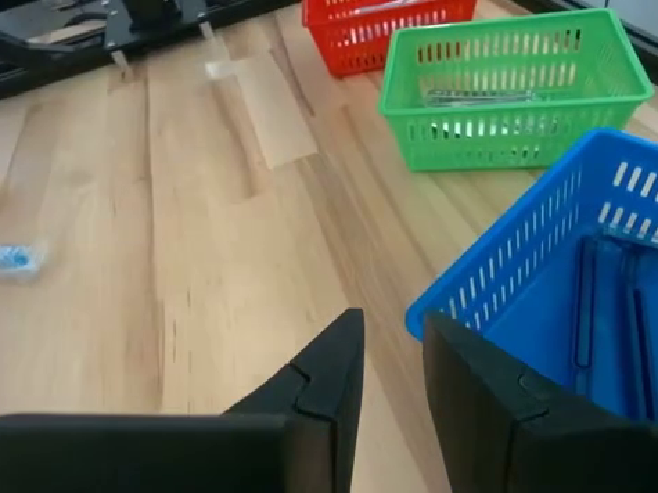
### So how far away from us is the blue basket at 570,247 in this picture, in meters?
0.239 meters.

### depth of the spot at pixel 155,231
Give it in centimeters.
33.2 centimeters.

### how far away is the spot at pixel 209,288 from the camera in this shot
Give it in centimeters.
28.4 centimeters.

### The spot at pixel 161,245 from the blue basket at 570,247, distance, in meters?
0.261 meters.

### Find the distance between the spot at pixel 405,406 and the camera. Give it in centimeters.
20.9 centimeters.

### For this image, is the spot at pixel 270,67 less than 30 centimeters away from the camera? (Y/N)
N.

